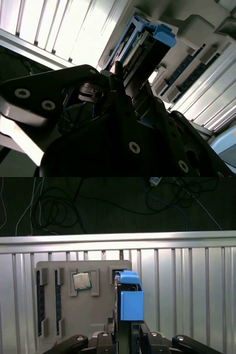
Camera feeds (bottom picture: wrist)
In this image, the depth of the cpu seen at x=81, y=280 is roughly 31 centimeters.
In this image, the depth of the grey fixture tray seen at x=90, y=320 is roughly 32 centimeters.
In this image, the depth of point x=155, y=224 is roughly 118 centimeters.
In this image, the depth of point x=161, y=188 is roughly 117 centimeters.
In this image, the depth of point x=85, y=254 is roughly 33 centimeters.
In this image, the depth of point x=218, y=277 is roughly 34 centimeters.
